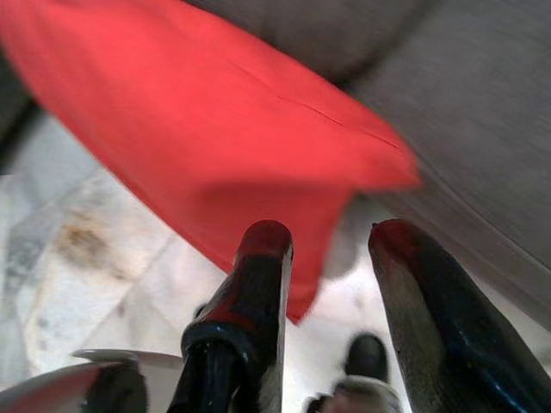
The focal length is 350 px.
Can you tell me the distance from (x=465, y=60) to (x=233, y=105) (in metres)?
0.145

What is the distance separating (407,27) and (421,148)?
0.075 metres

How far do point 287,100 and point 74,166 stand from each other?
0.862 metres

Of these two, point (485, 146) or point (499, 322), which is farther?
point (485, 146)

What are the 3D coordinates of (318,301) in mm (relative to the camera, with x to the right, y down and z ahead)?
(84, 185, 636)

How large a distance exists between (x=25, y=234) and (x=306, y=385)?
0.777 metres

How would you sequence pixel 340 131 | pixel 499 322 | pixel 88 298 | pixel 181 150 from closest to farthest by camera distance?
1. pixel 499 322
2. pixel 340 131
3. pixel 181 150
4. pixel 88 298

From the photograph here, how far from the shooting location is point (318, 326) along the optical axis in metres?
0.628

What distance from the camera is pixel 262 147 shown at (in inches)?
6.50

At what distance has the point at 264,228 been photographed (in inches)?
3.97

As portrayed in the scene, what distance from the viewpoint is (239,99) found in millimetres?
163

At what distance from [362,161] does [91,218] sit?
2.675 feet

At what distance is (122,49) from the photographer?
0.563ft

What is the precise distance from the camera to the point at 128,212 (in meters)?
0.788

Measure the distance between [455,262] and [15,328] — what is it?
1.054 metres

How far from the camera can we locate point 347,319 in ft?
2.018

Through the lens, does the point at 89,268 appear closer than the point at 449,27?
No

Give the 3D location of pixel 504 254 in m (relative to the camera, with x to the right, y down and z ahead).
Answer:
(0.161, 0.037, 0.239)

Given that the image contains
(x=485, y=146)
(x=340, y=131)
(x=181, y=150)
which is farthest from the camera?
(x=485, y=146)

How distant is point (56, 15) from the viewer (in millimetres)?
178

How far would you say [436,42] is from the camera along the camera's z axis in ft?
0.695

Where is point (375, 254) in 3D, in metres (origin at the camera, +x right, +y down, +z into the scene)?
(0.030, 0.016, 0.101)
